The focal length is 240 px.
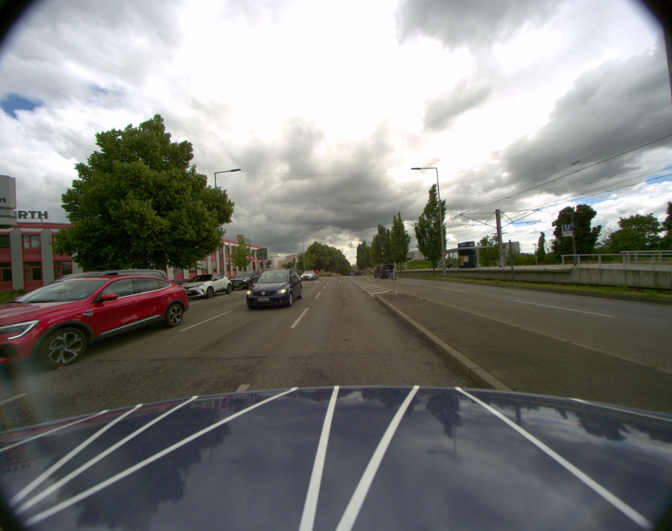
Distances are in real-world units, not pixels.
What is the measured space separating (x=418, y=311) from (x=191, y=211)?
14405 mm

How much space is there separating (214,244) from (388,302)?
645 inches

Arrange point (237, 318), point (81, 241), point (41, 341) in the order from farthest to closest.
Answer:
1. point (81, 241)
2. point (237, 318)
3. point (41, 341)

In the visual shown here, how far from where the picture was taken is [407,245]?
36.9 metres

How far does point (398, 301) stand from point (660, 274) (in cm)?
1462

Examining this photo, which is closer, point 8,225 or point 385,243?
point 8,225

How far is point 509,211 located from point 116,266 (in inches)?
1340

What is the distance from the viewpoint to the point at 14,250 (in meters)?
24.1

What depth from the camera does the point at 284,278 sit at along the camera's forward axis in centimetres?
1090

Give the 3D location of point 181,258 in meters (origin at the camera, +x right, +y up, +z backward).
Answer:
(-11.17, 0.72, -16.92)

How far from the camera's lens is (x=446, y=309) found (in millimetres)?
8023

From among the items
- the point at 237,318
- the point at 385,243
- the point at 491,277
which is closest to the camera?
the point at 237,318

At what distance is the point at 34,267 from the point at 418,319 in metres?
38.6

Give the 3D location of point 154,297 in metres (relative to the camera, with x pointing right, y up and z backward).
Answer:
(-4.81, -0.77, -6.22)

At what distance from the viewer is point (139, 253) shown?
43.8 ft

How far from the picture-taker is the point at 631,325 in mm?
5813

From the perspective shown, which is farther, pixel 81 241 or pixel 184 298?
pixel 81 241

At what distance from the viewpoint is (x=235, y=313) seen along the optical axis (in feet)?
30.2

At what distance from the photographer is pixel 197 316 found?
889cm

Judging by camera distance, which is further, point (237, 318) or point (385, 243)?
point (385, 243)

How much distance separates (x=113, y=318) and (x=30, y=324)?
1176 millimetres

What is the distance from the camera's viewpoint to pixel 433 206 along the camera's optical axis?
2608cm

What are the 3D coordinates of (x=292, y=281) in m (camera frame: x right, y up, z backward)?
(-1.95, -0.59, -10.23)
